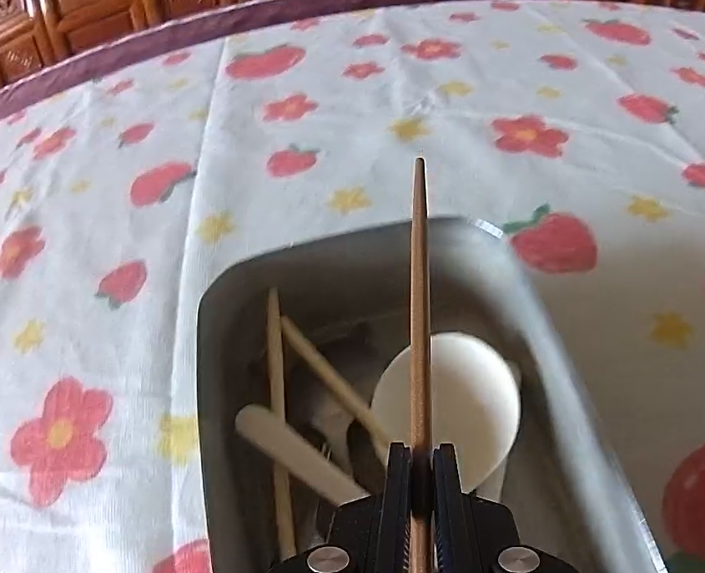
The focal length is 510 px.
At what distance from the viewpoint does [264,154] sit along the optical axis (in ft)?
1.157

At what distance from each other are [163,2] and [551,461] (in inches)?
49.28

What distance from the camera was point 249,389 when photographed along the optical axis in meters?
0.217

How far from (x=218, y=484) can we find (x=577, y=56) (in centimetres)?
46.8

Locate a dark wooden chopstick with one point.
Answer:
(420, 299)

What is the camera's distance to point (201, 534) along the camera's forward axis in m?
0.184

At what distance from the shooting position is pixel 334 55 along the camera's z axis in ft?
1.508

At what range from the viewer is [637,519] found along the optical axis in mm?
114

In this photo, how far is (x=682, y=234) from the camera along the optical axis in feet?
0.838

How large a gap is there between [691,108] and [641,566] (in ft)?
1.296

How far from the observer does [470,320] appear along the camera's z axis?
23.0 cm

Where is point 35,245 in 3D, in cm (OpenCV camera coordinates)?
(-24.0, -3.5, 33.3)

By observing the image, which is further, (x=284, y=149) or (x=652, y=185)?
(x=284, y=149)

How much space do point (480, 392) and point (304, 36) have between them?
1.510ft

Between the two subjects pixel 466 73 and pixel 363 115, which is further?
pixel 466 73

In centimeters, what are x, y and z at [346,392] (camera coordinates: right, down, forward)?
(-0.3, 4.0, 19.1)

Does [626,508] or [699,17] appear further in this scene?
[699,17]

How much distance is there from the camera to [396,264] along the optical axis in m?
0.217
